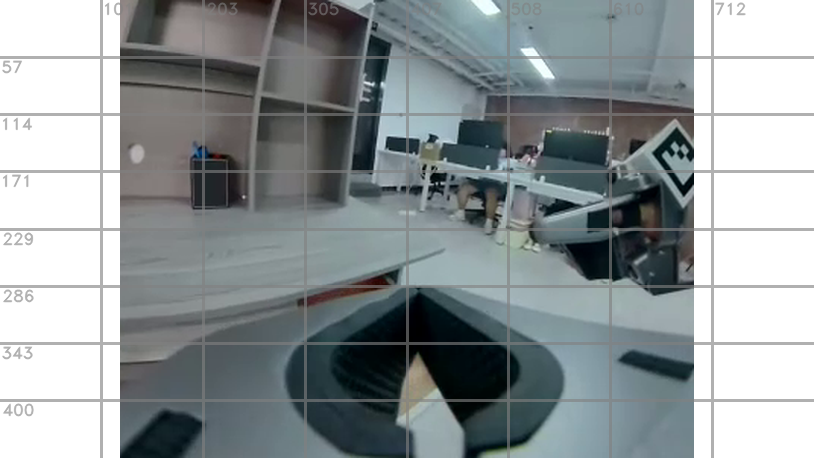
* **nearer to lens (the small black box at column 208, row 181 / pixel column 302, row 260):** Pixel column 302, row 260
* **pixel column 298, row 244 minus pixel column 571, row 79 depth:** -2.6 metres
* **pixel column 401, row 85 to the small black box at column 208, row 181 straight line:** 3.6 metres
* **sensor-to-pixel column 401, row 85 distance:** 3.2 metres
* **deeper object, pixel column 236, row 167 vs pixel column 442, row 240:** Pixel column 442, row 240
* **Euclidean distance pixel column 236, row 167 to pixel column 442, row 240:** 1.9 metres
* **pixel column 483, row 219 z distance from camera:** 2.9 metres
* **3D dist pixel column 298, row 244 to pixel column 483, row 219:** 2.8 metres
